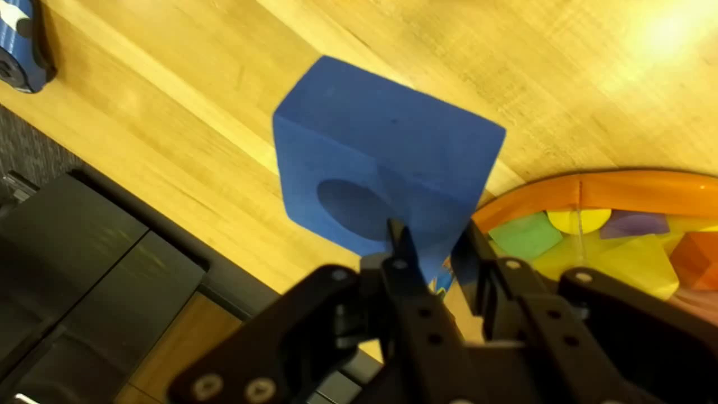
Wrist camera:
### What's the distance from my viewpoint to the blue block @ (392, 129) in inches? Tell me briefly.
Estimated at 5.9 in.

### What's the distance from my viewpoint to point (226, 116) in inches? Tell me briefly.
Estimated at 14.2 in.

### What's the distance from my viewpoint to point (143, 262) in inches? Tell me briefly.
Estimated at 90.2 in.

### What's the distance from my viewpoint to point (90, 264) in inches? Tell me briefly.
Estimated at 83.6 in.

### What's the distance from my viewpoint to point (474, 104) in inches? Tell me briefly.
Estimated at 11.2 in.

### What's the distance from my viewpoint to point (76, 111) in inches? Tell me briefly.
Estimated at 16.5 in.

